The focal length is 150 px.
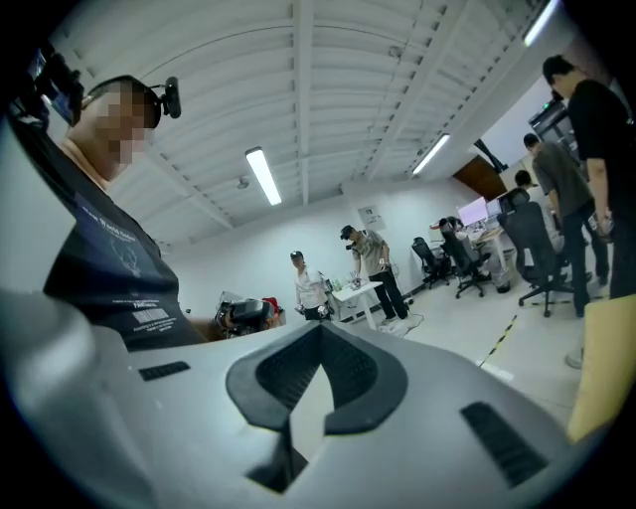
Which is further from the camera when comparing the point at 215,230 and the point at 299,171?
the point at 215,230

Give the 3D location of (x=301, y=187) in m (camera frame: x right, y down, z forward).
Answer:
(-0.348, -1.236, 2.928)

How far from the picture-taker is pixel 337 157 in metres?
2.55

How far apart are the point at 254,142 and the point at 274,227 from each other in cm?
185.3

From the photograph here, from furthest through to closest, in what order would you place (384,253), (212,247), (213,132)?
(212,247) → (384,253) → (213,132)

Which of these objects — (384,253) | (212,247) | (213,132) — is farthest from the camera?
(212,247)

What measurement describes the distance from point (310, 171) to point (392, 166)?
223.2 centimetres

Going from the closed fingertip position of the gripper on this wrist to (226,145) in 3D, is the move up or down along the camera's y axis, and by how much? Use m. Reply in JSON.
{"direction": "up", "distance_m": 1.344}

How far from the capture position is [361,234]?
81.51 inches

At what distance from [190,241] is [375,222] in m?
4.54

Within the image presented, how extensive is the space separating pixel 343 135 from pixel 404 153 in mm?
1943

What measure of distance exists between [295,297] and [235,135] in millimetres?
2867

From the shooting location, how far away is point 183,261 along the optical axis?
9.789 feet

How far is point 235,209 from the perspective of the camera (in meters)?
2.88

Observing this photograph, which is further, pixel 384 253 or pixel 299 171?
pixel 299 171

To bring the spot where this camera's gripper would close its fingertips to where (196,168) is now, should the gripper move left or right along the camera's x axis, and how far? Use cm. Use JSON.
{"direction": "left", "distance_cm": 167.2}

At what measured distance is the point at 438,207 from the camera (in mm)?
3627

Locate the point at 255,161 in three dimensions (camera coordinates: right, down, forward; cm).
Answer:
(-70.5, -97.1, 148.2)

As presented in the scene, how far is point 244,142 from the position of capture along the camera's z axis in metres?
1.59

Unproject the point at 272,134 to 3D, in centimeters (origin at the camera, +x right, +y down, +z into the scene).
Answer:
(-59.6, -147.3, 163.8)

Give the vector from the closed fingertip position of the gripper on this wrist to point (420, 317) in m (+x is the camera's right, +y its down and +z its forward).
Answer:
(1.539, 0.992, 1.779)

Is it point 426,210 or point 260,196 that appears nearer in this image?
point 260,196

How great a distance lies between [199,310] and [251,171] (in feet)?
10.50

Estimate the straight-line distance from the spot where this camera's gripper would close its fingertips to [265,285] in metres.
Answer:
3.16

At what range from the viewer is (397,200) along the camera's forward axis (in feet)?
11.56

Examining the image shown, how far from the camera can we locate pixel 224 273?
9.806ft

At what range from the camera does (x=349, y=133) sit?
2026 millimetres
